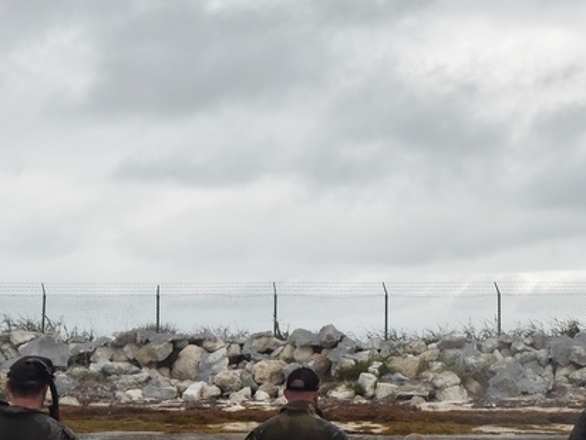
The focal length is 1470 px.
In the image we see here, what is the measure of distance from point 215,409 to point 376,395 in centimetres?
453

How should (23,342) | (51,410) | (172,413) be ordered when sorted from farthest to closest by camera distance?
(23,342), (172,413), (51,410)

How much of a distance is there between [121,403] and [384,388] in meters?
6.67

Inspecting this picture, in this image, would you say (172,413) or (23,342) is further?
(23,342)

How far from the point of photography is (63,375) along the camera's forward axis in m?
40.7

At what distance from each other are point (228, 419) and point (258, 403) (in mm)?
4040

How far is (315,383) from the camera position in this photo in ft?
31.9

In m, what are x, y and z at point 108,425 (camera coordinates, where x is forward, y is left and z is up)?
(31.76, 3.95, -4.40)

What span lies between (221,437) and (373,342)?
13.0 metres

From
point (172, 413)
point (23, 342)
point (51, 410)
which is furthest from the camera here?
point (23, 342)

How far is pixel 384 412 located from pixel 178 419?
4505 mm

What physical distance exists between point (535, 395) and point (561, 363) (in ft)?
9.02

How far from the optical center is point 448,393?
3612 centimetres

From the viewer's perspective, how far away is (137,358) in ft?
143

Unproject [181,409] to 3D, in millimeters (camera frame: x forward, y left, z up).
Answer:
(34656, 2620, -4448)

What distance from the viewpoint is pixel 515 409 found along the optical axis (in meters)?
33.4

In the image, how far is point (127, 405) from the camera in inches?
1440

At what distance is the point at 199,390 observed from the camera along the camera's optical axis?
38.1m

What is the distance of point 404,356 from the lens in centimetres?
3970

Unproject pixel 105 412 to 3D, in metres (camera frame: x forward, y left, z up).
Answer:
(33.94, 4.28, -4.41)

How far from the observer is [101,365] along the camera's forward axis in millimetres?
41665

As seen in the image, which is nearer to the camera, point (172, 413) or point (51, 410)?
point (51, 410)
